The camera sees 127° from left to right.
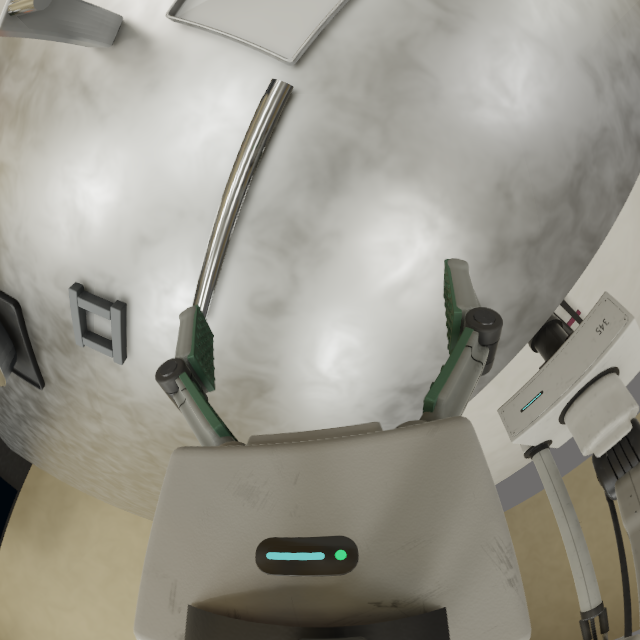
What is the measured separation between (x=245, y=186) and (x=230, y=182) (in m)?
0.01

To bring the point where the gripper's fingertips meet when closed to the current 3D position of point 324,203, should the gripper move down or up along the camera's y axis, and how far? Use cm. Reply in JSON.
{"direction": "up", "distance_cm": 9.3}

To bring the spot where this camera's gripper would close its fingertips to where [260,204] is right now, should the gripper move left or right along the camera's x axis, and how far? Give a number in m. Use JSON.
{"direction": "left", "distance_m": 0.054}

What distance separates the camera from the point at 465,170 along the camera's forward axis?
0.22 m

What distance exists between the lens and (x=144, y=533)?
273.9cm

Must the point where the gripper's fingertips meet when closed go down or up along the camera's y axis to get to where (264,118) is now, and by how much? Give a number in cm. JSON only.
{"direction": "up", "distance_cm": 14.4}

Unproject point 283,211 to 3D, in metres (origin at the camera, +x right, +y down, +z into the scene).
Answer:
(-0.033, -0.099, 0.248)

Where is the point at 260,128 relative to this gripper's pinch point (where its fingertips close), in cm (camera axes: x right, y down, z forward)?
(-4.7, -13.7, 2.9)

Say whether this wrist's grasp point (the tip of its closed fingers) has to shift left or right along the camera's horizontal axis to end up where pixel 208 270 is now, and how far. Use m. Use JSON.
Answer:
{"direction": "left", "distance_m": 0.107}

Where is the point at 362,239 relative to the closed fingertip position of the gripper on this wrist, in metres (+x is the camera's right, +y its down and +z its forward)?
(0.040, -0.065, 0.107)

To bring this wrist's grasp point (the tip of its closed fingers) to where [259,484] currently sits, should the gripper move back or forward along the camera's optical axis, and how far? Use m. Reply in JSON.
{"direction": "back", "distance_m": 0.104}

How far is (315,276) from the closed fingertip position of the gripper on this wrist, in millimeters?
134

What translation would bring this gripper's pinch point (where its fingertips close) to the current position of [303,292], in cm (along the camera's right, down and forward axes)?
(-1.8, -1.7, 14.1)

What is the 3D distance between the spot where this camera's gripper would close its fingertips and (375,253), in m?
0.14

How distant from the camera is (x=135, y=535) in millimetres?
2643

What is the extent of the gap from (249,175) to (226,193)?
0.082 ft

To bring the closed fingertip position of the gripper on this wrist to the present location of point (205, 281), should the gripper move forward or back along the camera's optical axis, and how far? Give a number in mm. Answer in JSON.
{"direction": "forward", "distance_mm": 109}

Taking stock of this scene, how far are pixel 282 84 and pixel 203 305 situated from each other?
222 mm

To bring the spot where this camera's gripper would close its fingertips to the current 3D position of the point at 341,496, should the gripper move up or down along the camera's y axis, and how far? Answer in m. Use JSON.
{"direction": "down", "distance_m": 0.046}

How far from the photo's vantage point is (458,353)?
0.294 ft
